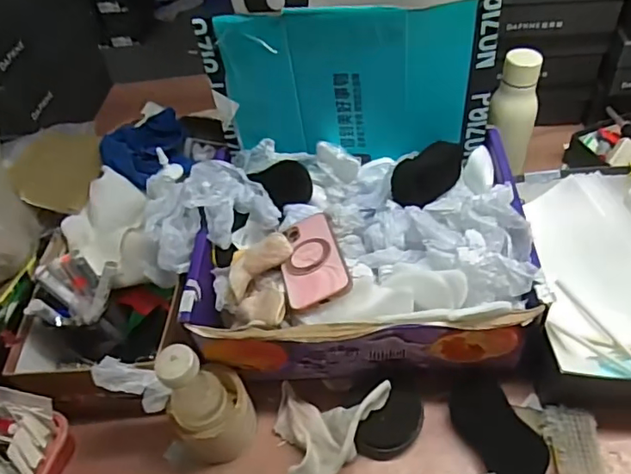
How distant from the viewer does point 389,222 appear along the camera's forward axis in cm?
65.4

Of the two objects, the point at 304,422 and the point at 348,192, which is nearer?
the point at 304,422

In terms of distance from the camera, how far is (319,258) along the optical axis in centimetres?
62.9

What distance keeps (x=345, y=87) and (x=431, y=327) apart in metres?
0.322

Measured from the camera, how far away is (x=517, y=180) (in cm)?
76.3

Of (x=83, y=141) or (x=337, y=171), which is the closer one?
(x=337, y=171)

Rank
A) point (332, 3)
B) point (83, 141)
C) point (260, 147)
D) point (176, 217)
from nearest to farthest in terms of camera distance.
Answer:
point (332, 3) → point (176, 217) → point (260, 147) → point (83, 141)

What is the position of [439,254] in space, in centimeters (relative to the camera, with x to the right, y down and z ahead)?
(13.8, 2.0, 59.3)

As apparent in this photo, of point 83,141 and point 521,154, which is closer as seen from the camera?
point 521,154

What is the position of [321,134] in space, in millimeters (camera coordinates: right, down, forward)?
(9, -141, 741)

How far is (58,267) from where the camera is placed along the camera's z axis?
699 millimetres

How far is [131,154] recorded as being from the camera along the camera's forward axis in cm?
81.9

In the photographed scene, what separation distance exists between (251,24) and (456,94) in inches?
10.64

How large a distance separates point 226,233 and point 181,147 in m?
0.227

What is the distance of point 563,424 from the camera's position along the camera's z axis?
585 millimetres

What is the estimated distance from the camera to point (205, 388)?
0.582 m

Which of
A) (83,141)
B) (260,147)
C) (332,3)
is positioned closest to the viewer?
(332,3)

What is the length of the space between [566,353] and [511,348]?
8.9cm

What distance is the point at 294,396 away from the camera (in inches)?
26.09

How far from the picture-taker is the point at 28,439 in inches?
23.63

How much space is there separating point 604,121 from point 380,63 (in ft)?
1.538

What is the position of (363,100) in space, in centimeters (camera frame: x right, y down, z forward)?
(6.3, -17.7, 69.5)

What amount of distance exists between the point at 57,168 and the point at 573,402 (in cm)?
79.6
